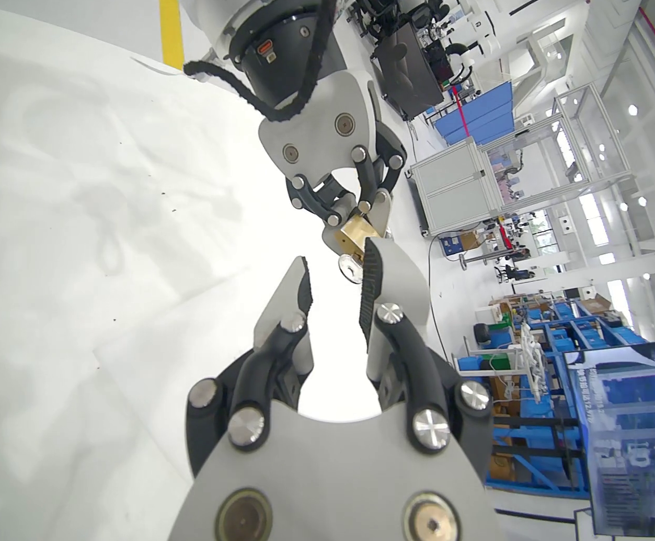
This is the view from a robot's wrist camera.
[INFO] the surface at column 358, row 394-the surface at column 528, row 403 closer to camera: the surface at column 358, row 394
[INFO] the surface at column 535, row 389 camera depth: 7 feet
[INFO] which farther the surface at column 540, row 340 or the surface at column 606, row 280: the surface at column 606, row 280
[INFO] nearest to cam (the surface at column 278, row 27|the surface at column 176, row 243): the surface at column 278, row 27
